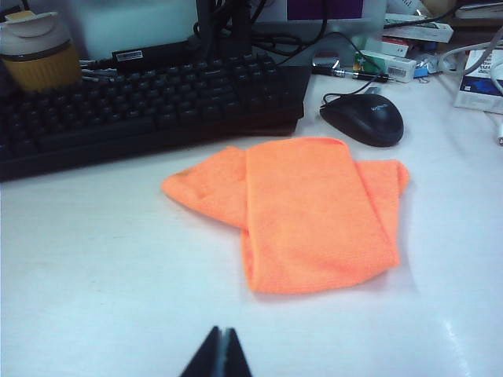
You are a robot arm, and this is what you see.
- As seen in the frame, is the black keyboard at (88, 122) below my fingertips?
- No
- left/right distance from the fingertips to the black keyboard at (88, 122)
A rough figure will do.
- 18 centimetres to the left
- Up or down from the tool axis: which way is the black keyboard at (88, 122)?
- Down
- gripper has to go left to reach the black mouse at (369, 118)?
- No
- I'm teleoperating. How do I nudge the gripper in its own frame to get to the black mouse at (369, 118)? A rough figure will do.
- 13 centimetres to the right, 4 centimetres down, 31 centimetres forward
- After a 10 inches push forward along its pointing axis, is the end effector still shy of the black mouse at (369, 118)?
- Yes
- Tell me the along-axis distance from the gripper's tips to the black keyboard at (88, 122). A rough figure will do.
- 31 centimetres
